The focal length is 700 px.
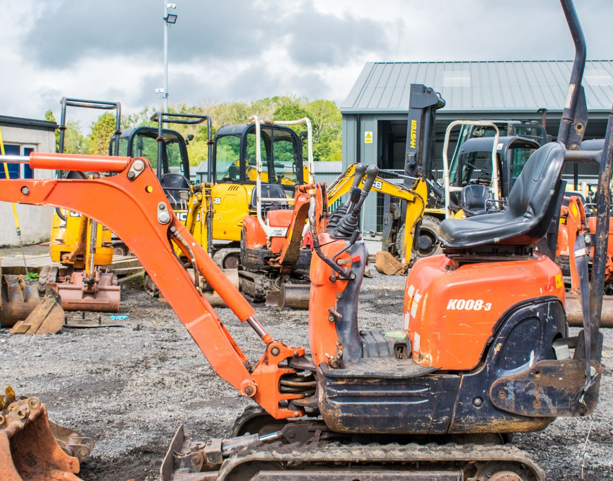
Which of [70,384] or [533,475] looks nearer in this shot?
[533,475]

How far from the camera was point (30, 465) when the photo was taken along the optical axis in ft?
13.0

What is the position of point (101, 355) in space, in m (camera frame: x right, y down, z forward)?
(-2.12, 1.19, 7.11)

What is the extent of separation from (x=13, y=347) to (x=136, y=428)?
2.94 m

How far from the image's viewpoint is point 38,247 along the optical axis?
59.0 ft

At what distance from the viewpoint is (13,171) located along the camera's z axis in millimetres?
18418

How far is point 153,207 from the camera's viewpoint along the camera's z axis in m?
3.76

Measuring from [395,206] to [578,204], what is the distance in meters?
10.2

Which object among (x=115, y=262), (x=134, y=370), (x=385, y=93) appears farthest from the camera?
(x=385, y=93)

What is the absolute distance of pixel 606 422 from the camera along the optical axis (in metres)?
5.54

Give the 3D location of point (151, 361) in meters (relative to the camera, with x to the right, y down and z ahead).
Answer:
(-1.55, 1.21, 6.93)

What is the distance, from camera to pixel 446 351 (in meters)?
3.69

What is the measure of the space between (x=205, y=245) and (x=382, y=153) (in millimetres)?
13967

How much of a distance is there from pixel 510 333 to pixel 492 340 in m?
0.10

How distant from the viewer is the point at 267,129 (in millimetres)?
12169

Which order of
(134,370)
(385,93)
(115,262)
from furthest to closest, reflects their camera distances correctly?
1. (385,93)
2. (115,262)
3. (134,370)

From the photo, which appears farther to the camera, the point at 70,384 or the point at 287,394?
the point at 70,384

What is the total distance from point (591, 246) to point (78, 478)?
125 inches

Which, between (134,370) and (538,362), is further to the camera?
(134,370)

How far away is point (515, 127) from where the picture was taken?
15.5 meters

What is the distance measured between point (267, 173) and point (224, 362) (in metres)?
8.63

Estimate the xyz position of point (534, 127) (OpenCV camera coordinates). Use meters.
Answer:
(4.82, -2.39, 15.13)

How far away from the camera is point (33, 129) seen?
19.7m
